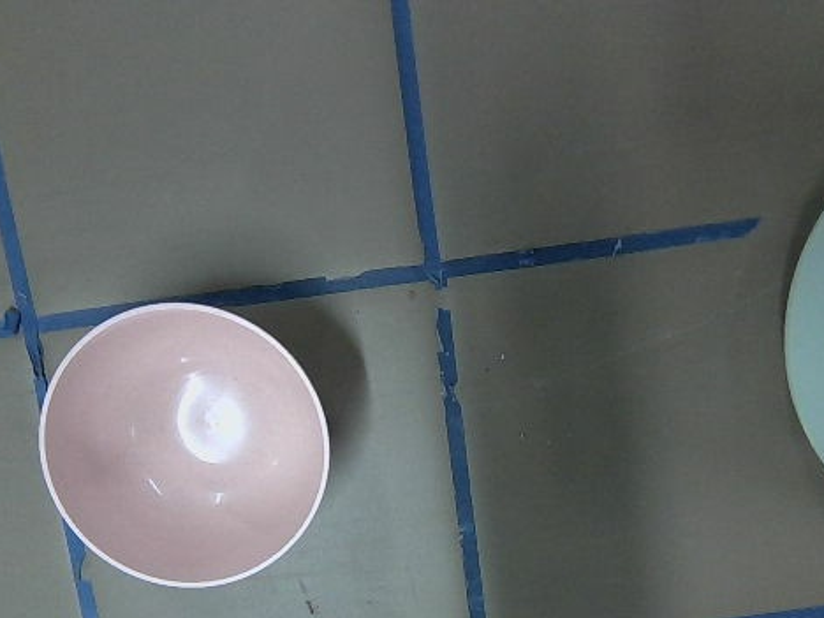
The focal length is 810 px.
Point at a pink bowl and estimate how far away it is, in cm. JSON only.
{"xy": [187, 444], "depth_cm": 47.8}
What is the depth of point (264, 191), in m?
0.459
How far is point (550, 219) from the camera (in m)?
0.459
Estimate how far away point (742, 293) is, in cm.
46.4
